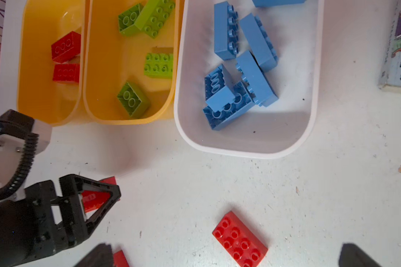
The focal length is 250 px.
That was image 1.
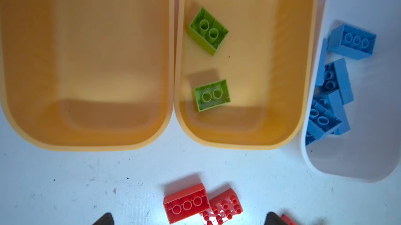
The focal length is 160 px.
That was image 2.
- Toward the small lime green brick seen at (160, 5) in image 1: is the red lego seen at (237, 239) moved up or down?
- up
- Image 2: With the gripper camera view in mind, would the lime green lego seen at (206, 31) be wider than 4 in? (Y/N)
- N
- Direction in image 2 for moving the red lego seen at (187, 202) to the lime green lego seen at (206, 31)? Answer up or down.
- up
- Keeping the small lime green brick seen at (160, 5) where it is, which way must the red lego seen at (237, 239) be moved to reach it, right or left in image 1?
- left
